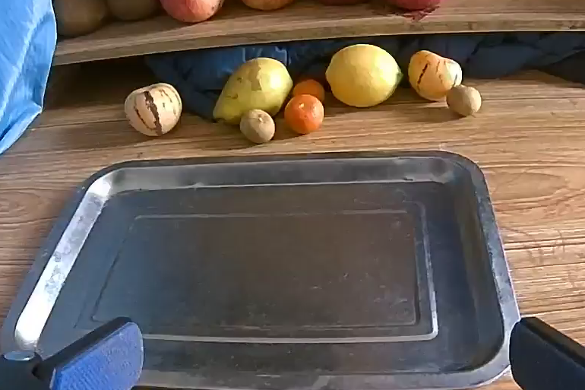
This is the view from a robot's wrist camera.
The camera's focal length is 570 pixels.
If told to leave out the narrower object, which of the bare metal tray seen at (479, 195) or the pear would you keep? the bare metal tray
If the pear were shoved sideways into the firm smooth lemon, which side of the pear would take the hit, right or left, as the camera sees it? right
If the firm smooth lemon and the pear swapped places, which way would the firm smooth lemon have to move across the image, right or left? left
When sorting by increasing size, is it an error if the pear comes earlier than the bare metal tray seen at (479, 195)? no
